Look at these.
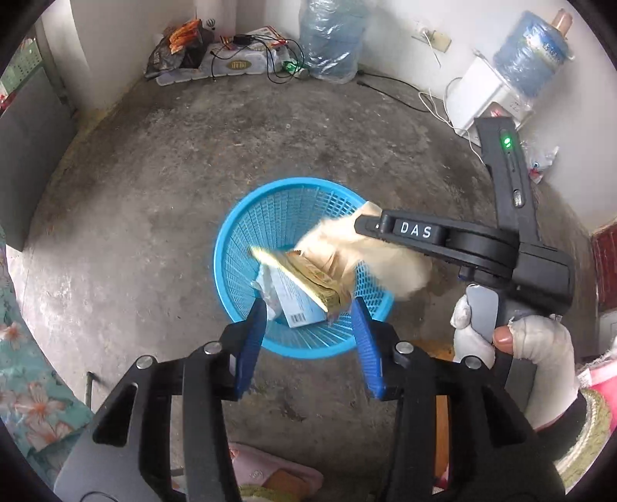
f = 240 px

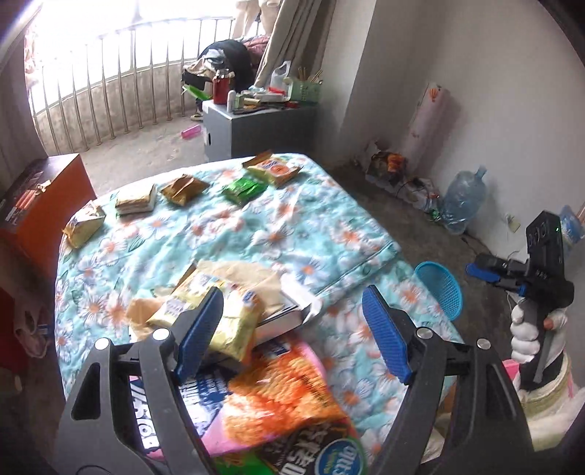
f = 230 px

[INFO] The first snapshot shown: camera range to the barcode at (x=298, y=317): 412 millimetres.
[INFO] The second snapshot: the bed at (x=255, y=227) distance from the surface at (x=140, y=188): 233 millimetres.
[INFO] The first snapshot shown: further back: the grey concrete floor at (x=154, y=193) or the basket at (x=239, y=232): The grey concrete floor.
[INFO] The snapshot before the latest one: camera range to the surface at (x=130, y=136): 553 millimetres.
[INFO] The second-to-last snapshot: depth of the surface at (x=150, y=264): 455 millimetres.
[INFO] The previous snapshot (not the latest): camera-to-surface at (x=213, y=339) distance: 433 millimetres.
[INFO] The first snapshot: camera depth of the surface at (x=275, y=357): 444 millimetres.
